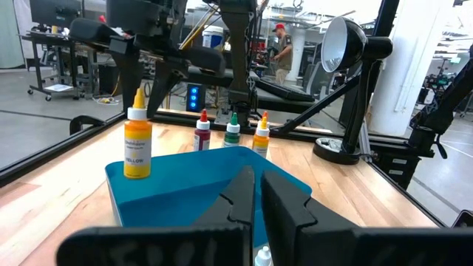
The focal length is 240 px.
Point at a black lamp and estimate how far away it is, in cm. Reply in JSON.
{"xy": [349, 47], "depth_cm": 59.3}
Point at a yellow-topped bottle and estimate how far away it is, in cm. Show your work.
Pixel: (138, 128)
Edge pixels: (125, 133), (150, 133)
Span in the image = 150 − 125 = 25 px
Real span ≈ 3.3 cm
Depth = focal length × real span / span in the image = 240 × 3.3 / 25 = 31.7 cm
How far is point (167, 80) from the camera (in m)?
0.304
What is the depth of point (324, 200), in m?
0.500
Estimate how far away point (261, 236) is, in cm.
31.7
